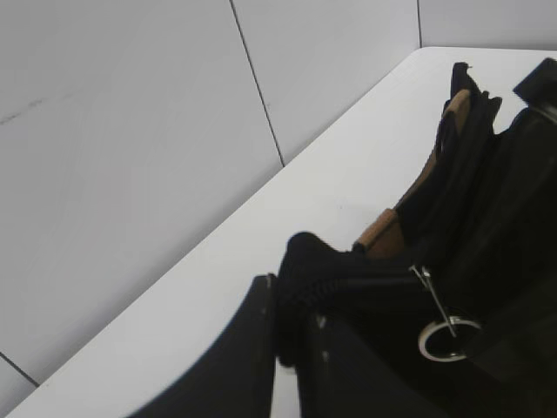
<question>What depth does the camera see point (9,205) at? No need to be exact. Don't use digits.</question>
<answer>forty-two centimetres</answer>
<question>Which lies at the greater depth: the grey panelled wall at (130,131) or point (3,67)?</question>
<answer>the grey panelled wall at (130,131)</answer>
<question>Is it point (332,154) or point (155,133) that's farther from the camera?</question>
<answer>point (332,154)</answer>
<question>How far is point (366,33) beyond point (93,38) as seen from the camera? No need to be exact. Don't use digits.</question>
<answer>thirty centimetres</answer>
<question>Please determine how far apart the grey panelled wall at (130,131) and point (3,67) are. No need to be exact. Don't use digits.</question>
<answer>thirteen centimetres</answer>
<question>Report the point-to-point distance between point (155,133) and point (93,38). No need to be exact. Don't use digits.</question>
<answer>twelve centimetres</answer>
